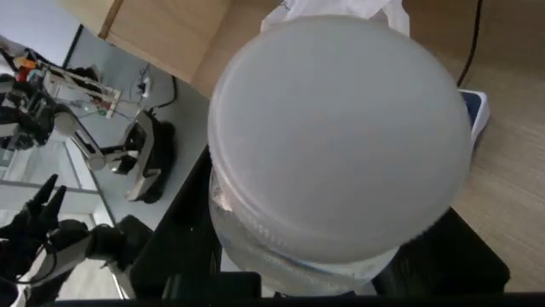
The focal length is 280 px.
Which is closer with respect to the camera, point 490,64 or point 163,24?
point 490,64

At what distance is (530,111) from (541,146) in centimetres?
4.6

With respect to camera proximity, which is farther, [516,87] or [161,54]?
[161,54]

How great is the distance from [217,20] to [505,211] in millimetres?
794

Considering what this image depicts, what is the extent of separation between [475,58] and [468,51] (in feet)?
0.052

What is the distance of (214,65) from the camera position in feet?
2.590

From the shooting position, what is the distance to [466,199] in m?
0.366

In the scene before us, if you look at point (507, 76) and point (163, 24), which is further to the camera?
point (163, 24)

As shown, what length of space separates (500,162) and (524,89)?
100mm

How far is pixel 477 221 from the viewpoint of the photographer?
13.88 inches

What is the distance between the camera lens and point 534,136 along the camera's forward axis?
337 mm

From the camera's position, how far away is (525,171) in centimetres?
33.5

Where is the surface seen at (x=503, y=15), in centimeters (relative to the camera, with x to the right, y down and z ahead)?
(32.7, -19.1, 38.7)

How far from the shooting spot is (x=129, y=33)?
0.692 metres

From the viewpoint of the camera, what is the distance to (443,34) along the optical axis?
17.06 inches

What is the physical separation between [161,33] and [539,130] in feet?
2.602

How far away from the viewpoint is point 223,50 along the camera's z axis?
30.64 inches

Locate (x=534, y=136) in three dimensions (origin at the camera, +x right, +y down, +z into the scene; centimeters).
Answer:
(32.4, -1.8, 33.7)

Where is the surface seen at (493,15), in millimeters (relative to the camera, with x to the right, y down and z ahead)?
(320, -195, 395)

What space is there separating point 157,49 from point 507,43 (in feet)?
2.450

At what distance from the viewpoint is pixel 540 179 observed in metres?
0.326
